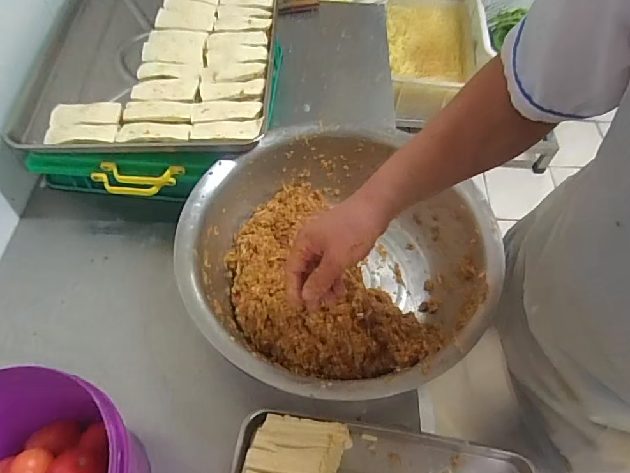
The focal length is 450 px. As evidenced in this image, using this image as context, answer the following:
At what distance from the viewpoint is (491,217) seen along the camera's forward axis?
2.165ft

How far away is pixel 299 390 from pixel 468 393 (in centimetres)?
46.8

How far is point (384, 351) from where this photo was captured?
0.636 metres

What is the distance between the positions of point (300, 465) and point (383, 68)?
919mm

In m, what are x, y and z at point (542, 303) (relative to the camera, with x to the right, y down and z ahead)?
(0.260, 0.077, 0.497)

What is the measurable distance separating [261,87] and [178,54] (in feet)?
0.659

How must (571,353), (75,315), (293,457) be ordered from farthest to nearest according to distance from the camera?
1. (75,315)
2. (293,457)
3. (571,353)

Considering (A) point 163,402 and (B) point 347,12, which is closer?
(A) point 163,402

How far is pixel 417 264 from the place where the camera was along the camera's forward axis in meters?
0.794

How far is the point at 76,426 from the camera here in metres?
0.607

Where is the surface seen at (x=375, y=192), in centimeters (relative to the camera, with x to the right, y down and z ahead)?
(6.7, -4.9, 49.5)

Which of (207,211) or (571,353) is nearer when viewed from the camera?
(571,353)

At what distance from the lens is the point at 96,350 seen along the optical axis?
69.6cm

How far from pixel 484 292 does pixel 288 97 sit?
2.084ft

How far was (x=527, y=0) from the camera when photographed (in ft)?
6.508

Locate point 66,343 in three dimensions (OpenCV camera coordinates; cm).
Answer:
(-37.7, 16.4, 69.8)

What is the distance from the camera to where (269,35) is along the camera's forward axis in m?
0.898

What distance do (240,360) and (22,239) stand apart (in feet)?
1.731

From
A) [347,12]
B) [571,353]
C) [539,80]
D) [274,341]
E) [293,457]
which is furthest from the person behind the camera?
[347,12]

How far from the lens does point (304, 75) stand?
1062 mm

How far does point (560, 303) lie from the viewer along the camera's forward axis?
44.7 centimetres

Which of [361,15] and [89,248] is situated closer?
[89,248]

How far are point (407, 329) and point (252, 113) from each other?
440 mm
